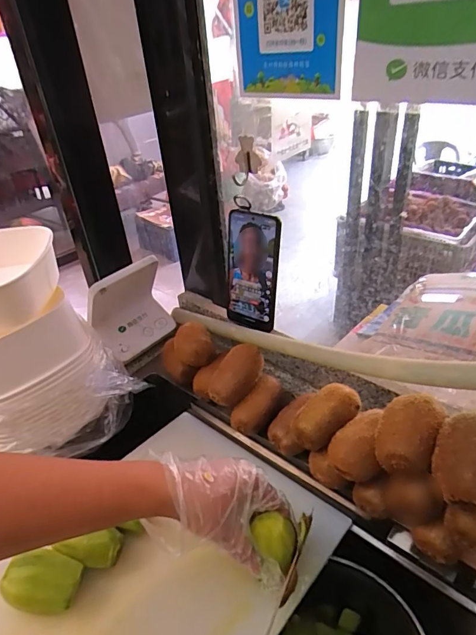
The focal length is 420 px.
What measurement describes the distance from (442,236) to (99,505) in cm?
145.5

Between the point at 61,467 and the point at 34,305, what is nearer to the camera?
the point at 61,467

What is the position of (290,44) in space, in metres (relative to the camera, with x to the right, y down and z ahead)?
(0.051, -0.262, 0.405)

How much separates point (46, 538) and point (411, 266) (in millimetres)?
1475

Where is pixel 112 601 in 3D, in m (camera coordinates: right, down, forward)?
(-0.118, 0.266, 0.396)

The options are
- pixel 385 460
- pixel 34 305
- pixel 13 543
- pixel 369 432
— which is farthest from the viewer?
pixel 34 305

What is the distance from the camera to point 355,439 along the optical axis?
0.39 m

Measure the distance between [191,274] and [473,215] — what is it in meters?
1.32

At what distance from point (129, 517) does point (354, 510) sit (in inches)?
9.40

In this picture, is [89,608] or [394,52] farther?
[89,608]

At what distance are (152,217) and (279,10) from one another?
2.21 meters

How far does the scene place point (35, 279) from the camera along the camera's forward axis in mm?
448

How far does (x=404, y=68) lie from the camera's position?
35.4cm

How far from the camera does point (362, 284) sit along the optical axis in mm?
487

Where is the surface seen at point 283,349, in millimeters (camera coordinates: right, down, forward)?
(53, 38, 487)

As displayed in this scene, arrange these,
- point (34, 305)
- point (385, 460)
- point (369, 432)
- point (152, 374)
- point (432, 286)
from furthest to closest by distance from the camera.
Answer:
point (432, 286), point (152, 374), point (34, 305), point (369, 432), point (385, 460)

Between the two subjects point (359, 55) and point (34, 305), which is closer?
point (359, 55)

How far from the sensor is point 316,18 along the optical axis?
376 millimetres

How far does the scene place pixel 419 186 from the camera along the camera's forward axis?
1.66 metres

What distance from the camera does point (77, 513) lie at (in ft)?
1.08

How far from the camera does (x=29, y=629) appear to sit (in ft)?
1.24

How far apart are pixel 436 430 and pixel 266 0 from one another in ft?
1.38

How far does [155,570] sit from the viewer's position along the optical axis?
419 mm
